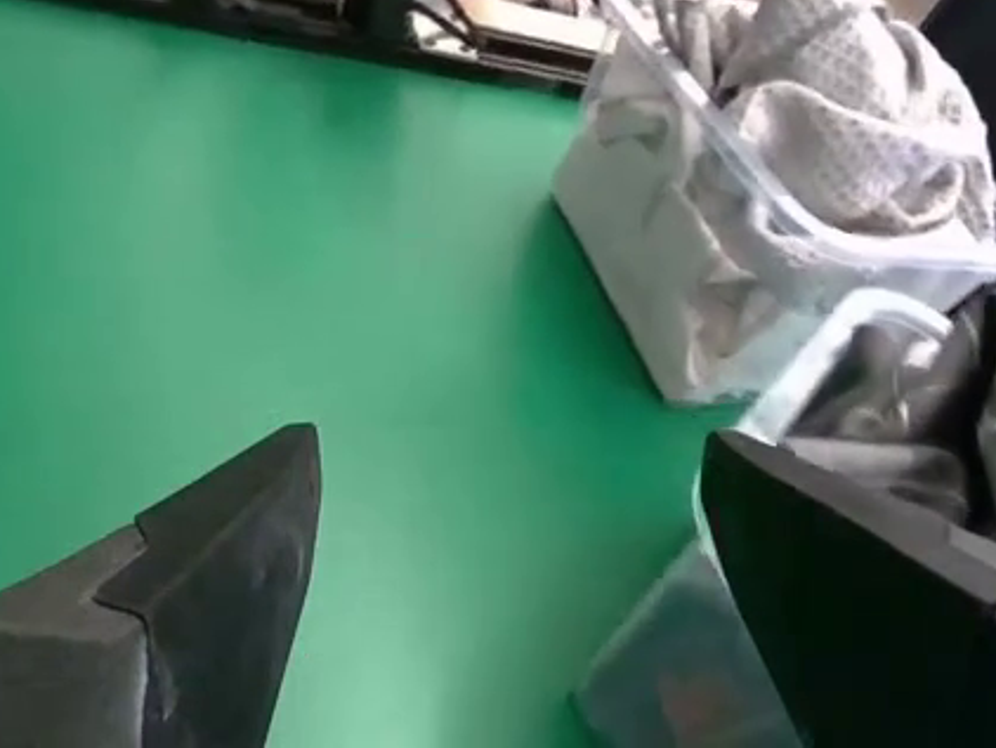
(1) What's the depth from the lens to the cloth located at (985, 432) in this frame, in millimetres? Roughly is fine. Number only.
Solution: 240
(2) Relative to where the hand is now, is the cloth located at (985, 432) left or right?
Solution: right
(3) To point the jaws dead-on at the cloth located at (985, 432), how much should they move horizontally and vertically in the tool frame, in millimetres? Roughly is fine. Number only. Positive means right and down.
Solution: [160, 61]
